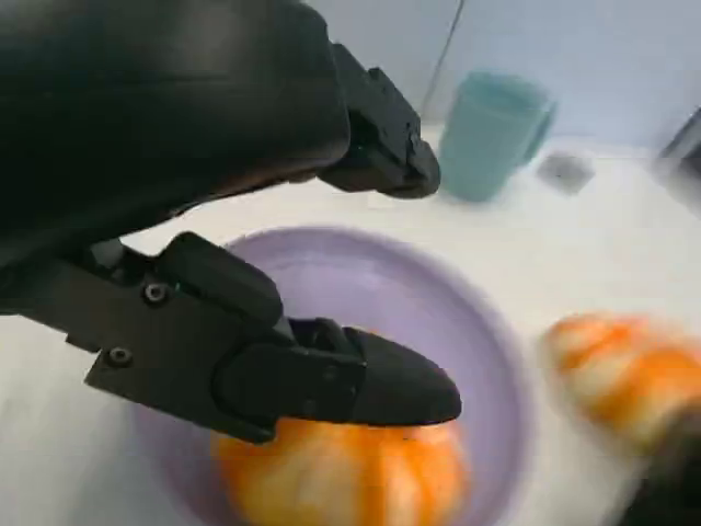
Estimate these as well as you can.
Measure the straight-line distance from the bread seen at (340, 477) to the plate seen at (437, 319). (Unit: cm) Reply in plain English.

Going straight from the bread seen at (340, 477) to the plate seen at (437, 319) covers 12.8 centimeters.

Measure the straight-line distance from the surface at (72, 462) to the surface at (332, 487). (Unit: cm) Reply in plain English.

Going straight from the surface at (72, 462) to the surface at (332, 487) covers 12.2 centimeters.

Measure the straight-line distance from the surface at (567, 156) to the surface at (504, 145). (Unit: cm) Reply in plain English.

Going straight from the surface at (567, 156) to the surface at (504, 145) covers 18.9 centimeters.

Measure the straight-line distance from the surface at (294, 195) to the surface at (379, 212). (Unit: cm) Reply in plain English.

Going straight from the surface at (294, 195) to the surface at (379, 212) covers 7.0 centimeters.

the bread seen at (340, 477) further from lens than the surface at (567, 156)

No.

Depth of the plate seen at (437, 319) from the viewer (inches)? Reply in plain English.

Looking through the camera, the plate seen at (437, 319) is about 10.3 inches away.

